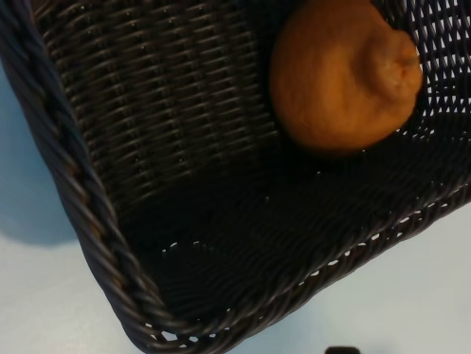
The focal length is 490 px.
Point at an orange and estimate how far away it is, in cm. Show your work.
Location: (341, 77)
Edge pixels: (269, 76), (422, 76)
Size in the image = 422 - 269 = 153 px
Actual size ≈ 9.4 cm
Depth = focal length · actual size / size in the image = 490 · 9.4 / 153 = 30.1 cm
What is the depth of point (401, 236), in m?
0.271
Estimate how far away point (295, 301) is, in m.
0.237
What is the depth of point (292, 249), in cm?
25.9
